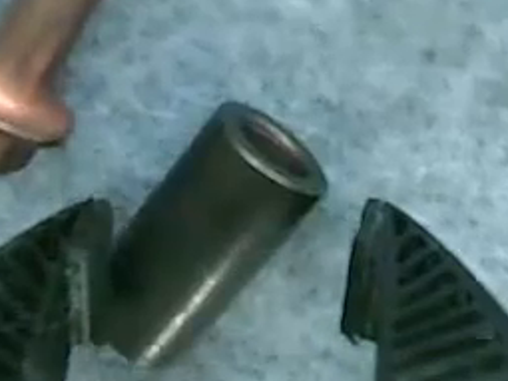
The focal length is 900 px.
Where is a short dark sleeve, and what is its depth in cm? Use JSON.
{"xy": [216, 222], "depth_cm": 11.2}
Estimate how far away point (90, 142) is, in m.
0.13
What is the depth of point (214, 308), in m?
0.12
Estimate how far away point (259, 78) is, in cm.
12.2
